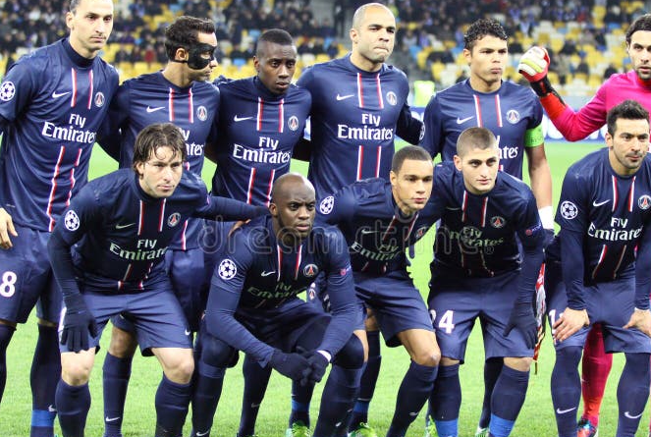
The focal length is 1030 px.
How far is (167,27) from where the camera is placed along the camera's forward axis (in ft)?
19.7

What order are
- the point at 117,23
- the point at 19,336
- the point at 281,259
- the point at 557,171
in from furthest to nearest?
1. the point at 117,23
2. the point at 557,171
3. the point at 19,336
4. the point at 281,259

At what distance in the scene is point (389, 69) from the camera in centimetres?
662

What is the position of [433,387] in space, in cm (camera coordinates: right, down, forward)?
(61, 95, 581)

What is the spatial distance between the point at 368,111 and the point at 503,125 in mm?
831

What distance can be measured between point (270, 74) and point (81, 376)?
6.91ft

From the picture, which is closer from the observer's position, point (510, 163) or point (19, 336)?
point (510, 163)

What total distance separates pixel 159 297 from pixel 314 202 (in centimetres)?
99

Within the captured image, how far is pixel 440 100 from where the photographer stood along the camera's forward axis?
6.41 meters

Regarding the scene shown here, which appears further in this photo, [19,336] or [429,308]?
[19,336]

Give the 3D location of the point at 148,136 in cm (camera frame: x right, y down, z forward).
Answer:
(-91, -42, 531)

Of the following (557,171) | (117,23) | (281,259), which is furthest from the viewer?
(117,23)

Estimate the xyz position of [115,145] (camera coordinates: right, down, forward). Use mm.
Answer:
(-1247, -431, 6150)

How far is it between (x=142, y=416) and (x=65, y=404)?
54.4 inches

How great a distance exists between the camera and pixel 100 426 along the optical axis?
6.43 metres

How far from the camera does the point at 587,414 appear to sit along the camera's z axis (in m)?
6.25

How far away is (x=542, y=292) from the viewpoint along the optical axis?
613cm

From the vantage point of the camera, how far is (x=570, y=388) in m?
5.64

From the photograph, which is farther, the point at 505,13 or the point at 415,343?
the point at 505,13

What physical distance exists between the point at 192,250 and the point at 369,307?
109 cm

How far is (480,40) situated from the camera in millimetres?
6272

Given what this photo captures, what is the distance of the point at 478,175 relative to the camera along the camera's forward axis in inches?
222

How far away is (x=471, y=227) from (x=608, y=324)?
0.95 m
